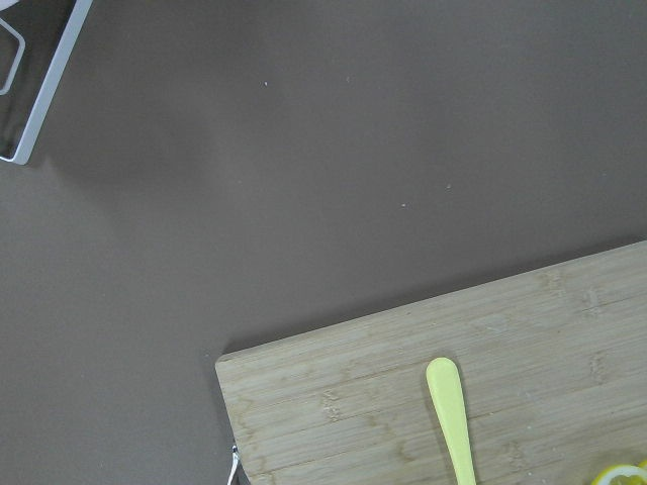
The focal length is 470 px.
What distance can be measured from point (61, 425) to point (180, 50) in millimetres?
291

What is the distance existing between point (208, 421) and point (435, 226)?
21.9 cm

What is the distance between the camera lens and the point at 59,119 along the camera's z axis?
346mm

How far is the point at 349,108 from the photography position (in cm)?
34.4

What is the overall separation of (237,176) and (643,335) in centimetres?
30.8

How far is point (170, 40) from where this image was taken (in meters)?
0.346

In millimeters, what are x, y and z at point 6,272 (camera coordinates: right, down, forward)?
(-234, 21, 346)

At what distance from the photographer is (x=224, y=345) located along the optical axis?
34.5 centimetres

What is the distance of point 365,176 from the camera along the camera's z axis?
1.131 feet

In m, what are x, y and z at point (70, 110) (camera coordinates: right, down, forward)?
(-0.187, -0.099, 0.346)

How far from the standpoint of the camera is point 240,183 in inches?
13.59

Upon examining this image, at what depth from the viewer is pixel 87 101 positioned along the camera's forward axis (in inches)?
13.62

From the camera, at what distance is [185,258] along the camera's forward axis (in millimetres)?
345

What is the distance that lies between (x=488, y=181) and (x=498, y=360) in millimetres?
128

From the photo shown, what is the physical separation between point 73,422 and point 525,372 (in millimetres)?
328

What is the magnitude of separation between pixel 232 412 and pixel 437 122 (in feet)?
0.836

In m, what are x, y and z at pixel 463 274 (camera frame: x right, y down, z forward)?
(0.102, 0.022, 0.343)

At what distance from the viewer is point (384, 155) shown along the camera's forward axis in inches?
13.56
